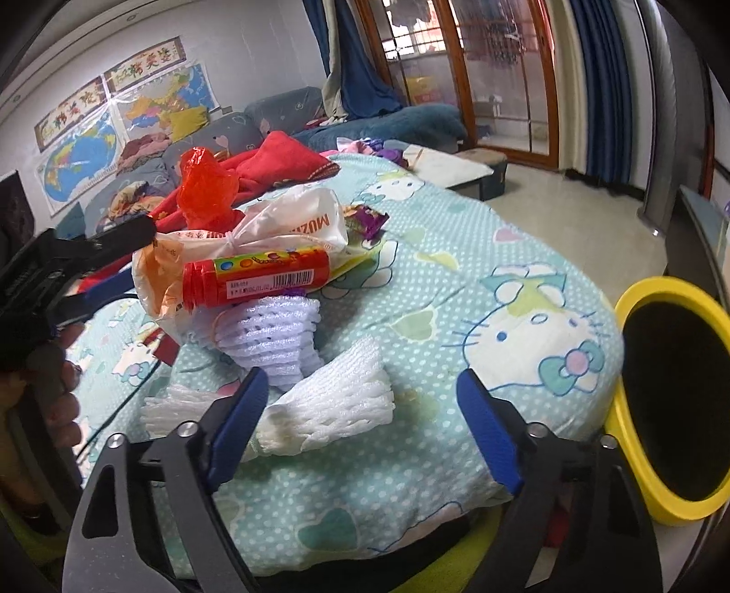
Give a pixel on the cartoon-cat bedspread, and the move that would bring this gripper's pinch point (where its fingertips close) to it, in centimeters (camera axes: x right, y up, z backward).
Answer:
[502,329], offset (8.3, 1.9, -2.4)

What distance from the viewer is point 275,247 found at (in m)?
0.190

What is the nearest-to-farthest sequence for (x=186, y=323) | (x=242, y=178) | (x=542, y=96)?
(x=186, y=323) → (x=242, y=178) → (x=542, y=96)

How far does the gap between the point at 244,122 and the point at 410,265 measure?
2.839 m

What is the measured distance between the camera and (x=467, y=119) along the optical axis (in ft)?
6.235

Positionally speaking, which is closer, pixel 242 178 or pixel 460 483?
pixel 460 483

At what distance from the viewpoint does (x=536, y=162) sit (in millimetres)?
1667

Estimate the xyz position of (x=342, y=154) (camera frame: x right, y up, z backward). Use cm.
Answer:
(-4.1, 30.0, -52.2)

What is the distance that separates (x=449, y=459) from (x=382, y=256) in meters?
0.172

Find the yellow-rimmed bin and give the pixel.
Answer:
(639,456)

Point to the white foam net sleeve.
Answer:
(329, 411)

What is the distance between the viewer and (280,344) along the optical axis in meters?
0.138

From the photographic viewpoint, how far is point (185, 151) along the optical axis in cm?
189.7

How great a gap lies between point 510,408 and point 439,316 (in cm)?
10.1

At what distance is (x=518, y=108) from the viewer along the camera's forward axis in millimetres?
1567

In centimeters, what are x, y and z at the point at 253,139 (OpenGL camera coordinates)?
(-106.4, 156.6, -226.0)

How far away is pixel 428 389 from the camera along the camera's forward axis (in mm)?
135

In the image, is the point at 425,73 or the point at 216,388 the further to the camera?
the point at 425,73

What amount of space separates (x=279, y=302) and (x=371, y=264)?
0.107m

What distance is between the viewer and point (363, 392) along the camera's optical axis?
107mm
